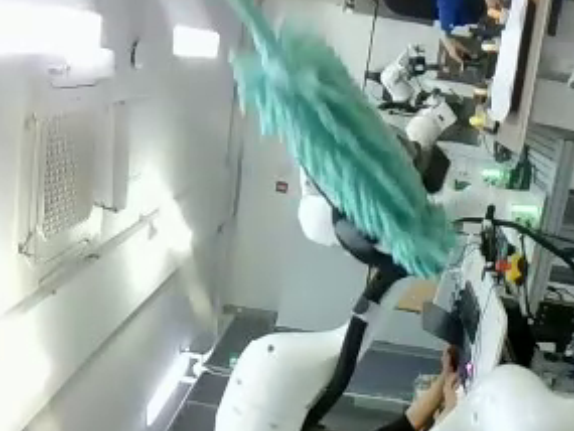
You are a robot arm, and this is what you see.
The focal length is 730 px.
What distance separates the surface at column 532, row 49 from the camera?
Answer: 2.005m
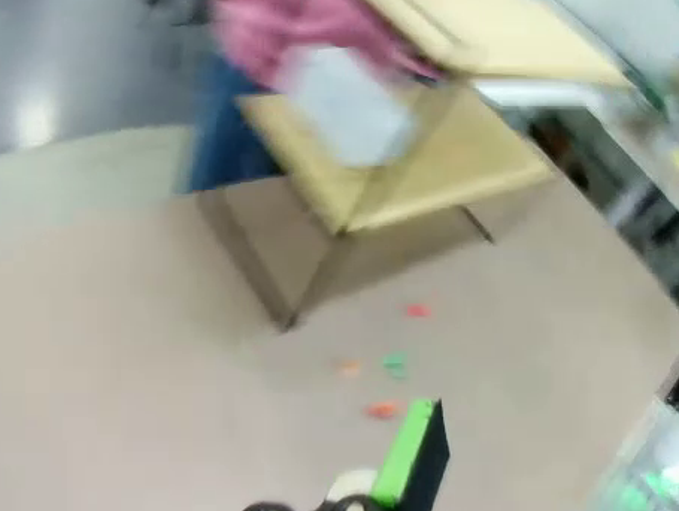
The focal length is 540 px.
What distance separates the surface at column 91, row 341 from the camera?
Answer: 0.532m
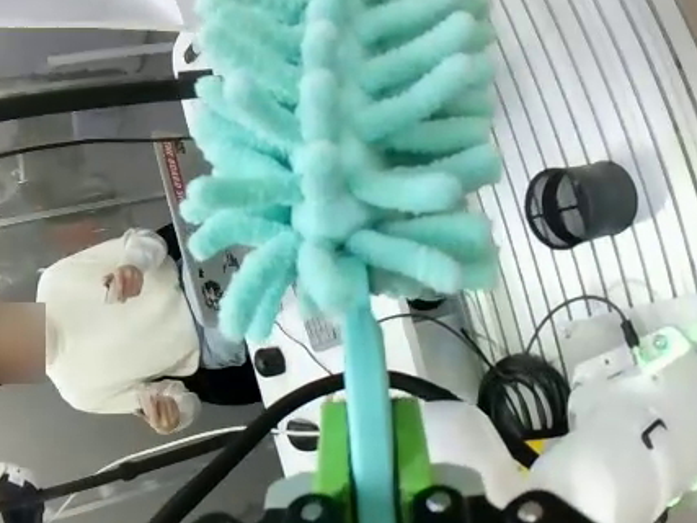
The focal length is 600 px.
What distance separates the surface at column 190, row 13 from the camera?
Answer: 0.702m
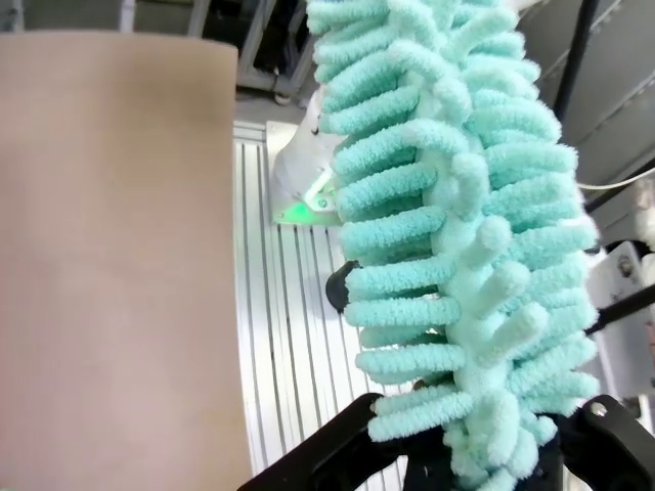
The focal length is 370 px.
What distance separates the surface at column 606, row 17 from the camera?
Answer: 1.414m
